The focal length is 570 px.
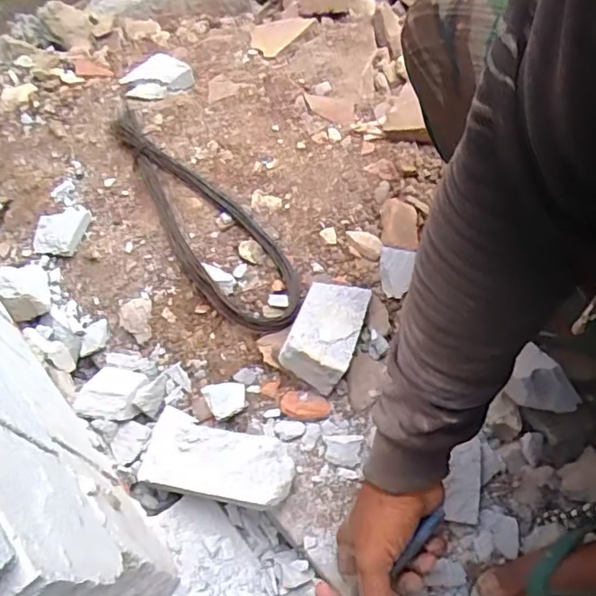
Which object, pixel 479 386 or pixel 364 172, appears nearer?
pixel 479 386

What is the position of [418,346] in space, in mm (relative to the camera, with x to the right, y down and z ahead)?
(89, 36, 422)

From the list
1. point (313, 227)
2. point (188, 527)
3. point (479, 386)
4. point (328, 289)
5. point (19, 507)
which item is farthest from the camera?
point (313, 227)

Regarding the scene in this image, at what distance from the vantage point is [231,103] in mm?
914

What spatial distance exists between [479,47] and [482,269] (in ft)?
0.63

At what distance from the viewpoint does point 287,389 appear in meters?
0.70

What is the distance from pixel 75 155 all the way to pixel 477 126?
731mm

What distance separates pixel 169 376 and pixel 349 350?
25.2cm

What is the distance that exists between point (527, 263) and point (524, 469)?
0.36 meters

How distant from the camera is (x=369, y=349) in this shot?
71.2 cm

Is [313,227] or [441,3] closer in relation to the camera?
[441,3]

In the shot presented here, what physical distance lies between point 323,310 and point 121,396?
0.28 metres

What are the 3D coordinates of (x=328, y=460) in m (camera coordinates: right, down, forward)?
(0.035, 0.184, 0.648)

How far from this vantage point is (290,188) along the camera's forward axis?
831 mm

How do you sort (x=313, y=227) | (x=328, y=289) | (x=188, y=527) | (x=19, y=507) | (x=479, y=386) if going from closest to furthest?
(x=19, y=507)
(x=479, y=386)
(x=188, y=527)
(x=328, y=289)
(x=313, y=227)

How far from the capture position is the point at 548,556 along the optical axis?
57.3 cm

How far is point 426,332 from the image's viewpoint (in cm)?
41.4

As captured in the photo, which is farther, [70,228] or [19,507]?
[70,228]

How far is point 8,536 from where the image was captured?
262 millimetres

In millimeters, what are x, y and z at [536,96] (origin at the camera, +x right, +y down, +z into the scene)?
(127, -107, 304)

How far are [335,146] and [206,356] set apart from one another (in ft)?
1.24

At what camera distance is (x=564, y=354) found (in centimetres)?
66.1

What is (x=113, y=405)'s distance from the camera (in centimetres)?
72.2
